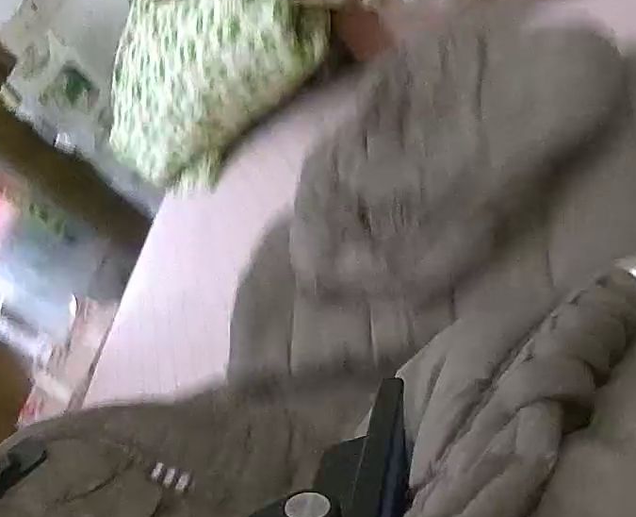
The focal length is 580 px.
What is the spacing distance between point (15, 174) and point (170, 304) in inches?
26.38

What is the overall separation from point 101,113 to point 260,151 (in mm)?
585

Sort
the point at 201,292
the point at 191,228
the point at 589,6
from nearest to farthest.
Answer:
the point at 589,6 → the point at 201,292 → the point at 191,228

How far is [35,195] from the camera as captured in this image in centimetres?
129.2

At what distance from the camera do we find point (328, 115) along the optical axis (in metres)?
0.834

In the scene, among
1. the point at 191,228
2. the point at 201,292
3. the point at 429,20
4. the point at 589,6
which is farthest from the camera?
the point at 191,228

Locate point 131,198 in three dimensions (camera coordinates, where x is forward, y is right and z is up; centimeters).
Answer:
(145.9, -49.2, 15.0)

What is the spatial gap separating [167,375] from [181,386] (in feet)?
0.175

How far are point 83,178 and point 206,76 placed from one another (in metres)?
0.685

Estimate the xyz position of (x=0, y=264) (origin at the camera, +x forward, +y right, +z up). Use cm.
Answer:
(124.6, -77.0, -1.8)

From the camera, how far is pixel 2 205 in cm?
124.0

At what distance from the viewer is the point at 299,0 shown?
2.437 ft

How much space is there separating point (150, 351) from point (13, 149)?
0.729m

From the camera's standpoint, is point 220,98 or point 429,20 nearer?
point 429,20

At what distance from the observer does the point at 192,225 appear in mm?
990

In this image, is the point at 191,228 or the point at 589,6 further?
the point at 191,228

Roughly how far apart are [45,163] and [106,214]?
213 mm

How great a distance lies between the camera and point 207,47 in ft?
2.686

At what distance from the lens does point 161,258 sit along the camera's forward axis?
3.360ft

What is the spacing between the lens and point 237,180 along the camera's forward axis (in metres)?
0.944

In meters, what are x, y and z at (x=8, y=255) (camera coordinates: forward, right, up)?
(1.259, -0.755, 0.004)

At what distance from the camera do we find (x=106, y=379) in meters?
0.914
